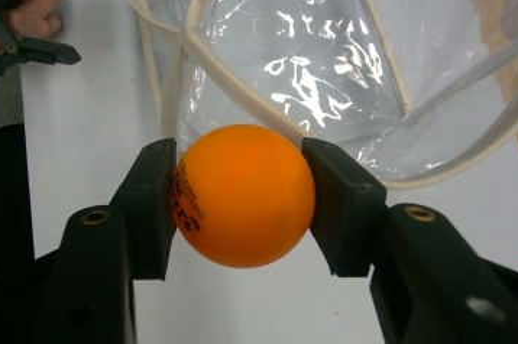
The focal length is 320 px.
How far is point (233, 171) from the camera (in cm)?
8.6
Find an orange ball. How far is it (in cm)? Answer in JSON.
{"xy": [243, 188], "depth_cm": 8.4}
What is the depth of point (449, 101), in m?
0.311
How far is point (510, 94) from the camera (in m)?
0.308
